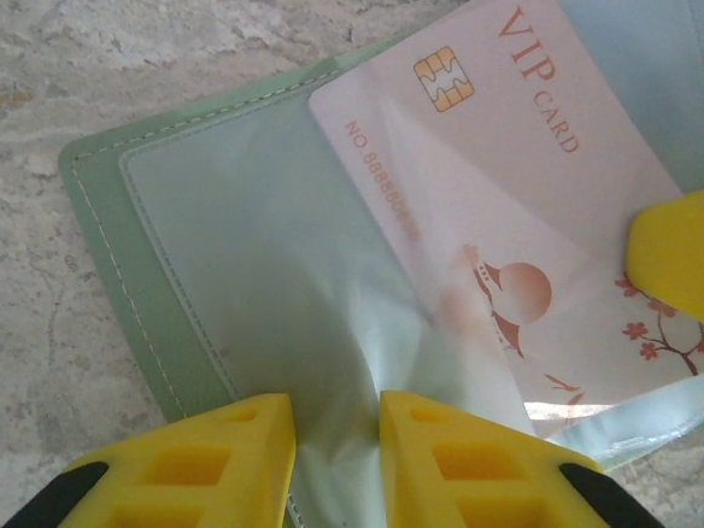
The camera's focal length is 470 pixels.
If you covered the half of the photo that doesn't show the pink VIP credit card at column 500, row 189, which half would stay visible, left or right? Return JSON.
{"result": "right"}
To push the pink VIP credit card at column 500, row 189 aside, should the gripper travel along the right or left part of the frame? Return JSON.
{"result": "right"}
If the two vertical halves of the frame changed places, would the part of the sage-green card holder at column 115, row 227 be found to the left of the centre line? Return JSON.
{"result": "no"}
